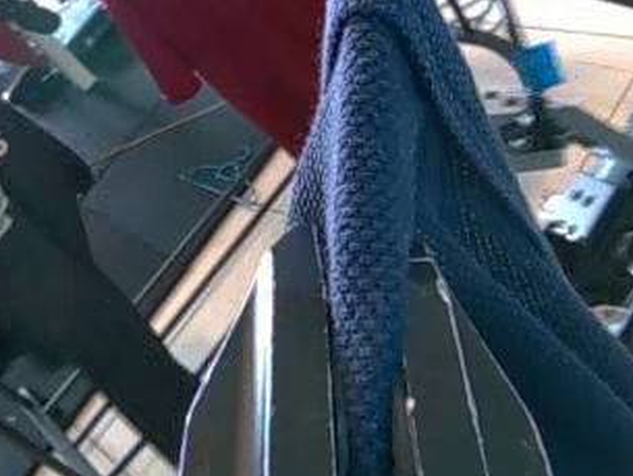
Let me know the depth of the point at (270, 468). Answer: Looks like 6.9 centimetres.
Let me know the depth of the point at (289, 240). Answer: Looks like 9.2 centimetres.
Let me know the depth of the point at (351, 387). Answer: Looks like 7.8 centimetres.
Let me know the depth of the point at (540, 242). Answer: Looks like 13.2 centimetres.
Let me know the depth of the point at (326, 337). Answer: Looks like 7.9 centimetres.
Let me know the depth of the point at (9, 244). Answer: Looks like 94.8 centimetres.
